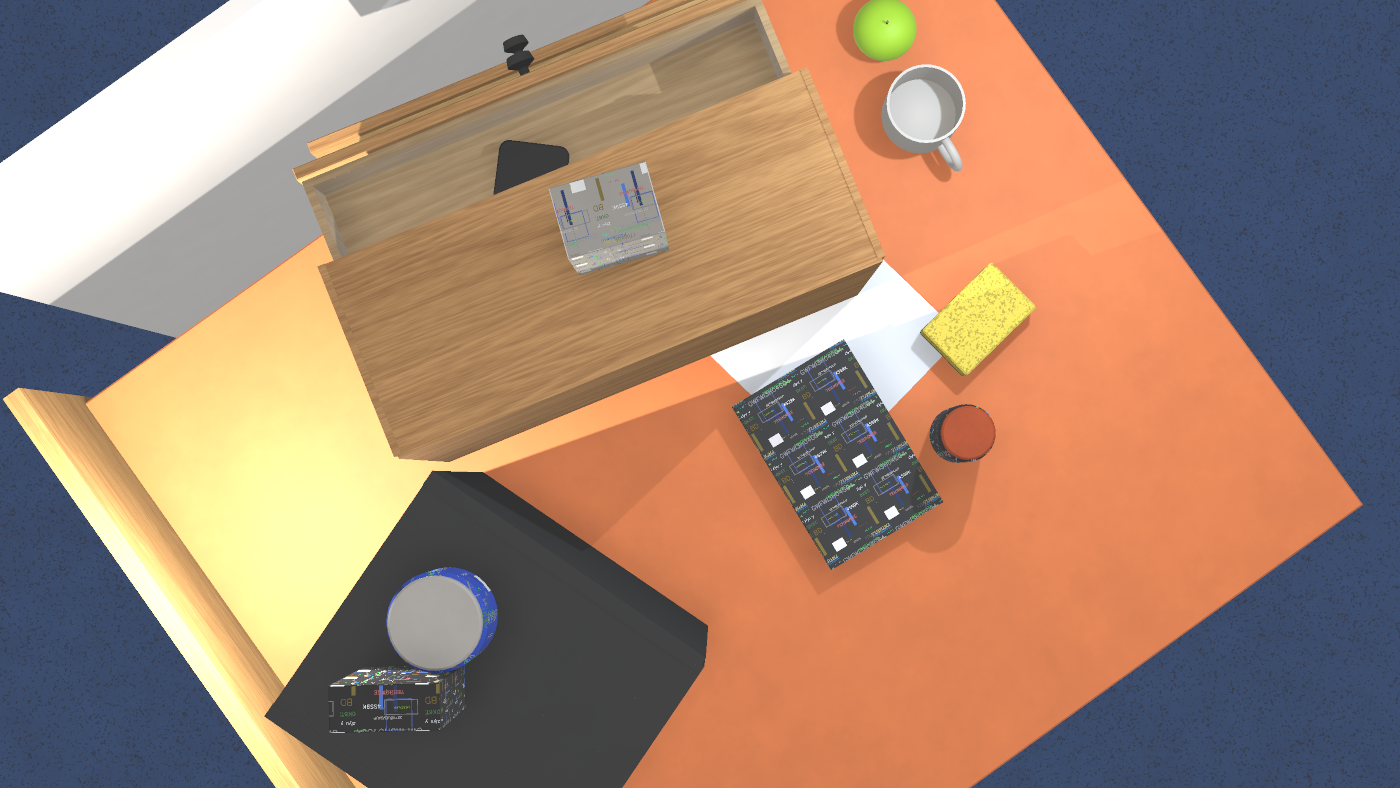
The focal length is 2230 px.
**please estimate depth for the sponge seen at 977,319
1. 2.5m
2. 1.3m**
1. 2.5m

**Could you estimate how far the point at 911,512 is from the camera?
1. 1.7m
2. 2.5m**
2. 2.5m

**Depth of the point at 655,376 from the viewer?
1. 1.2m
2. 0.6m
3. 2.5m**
3. 2.5m

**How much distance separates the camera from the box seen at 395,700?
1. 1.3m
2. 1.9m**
2. 1.9m

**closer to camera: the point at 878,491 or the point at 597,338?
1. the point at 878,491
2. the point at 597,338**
2. the point at 597,338

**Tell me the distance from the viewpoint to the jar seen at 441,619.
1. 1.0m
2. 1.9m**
2. 1.9m

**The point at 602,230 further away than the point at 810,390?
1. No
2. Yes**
1. No

